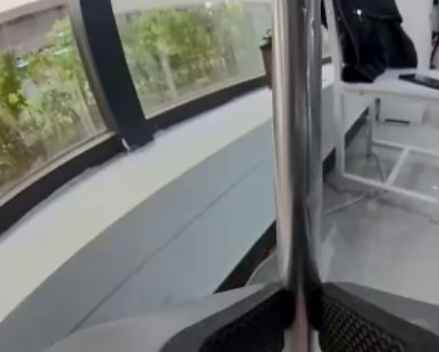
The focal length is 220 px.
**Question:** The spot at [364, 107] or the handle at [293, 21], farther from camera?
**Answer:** spot at [364, 107]

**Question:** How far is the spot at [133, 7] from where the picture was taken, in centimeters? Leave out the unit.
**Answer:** 56.7

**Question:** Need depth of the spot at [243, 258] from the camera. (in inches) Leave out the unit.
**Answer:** 21.8

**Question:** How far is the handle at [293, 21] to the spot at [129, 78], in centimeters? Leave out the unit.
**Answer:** 53.9

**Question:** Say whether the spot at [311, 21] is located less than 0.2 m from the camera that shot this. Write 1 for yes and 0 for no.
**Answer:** 1

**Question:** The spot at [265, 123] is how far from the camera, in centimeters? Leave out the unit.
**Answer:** 52.1

